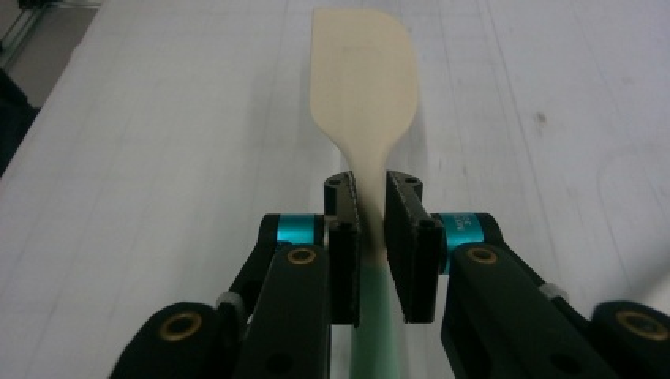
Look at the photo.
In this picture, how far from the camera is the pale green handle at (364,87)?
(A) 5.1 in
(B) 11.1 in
A
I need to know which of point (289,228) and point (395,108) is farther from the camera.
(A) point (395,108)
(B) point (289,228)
A
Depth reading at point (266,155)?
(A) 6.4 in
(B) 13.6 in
A
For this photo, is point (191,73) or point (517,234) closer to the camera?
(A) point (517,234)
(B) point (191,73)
A
